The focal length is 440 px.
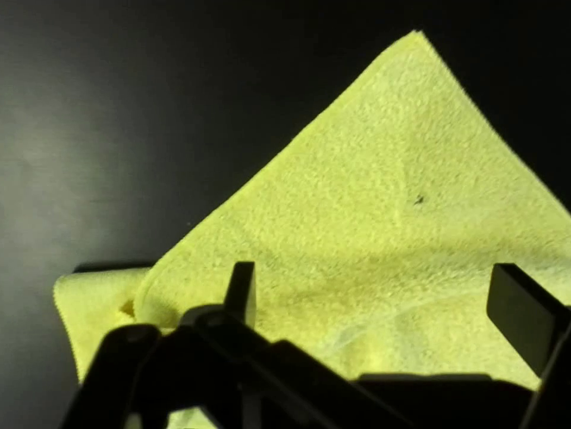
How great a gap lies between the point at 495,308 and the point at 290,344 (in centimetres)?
9.6

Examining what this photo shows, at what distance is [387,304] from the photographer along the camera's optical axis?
0.278m

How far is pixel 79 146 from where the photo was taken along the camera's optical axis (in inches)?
10.74

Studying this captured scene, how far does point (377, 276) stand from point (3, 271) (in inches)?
9.93

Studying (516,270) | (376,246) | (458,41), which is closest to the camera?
(516,270)

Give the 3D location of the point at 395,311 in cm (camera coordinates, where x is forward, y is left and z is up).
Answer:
(28.1, -7.1, -6.3)

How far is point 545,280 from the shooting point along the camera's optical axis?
0.271 metres

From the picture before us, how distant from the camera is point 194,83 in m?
0.257

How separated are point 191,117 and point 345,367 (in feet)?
0.622

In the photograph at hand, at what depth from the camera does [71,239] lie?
0.292m

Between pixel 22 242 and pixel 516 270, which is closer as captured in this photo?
pixel 516 270

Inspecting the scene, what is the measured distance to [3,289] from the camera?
1.003 ft

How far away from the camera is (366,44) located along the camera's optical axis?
245 mm

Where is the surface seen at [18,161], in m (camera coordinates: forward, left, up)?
(0.278, 0.168, 0.033)

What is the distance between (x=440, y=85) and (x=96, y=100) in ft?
0.664

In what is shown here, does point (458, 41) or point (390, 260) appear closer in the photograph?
point (458, 41)

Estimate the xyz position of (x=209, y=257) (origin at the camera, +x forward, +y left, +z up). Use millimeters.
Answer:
(282, 49, -27)

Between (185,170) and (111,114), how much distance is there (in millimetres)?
54

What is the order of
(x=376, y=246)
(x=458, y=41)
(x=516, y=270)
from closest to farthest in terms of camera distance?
(x=516, y=270)
(x=458, y=41)
(x=376, y=246)

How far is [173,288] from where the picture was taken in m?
0.284

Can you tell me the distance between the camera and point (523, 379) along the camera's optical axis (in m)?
0.290

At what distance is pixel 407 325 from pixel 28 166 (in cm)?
26.3

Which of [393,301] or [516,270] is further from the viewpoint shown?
[393,301]
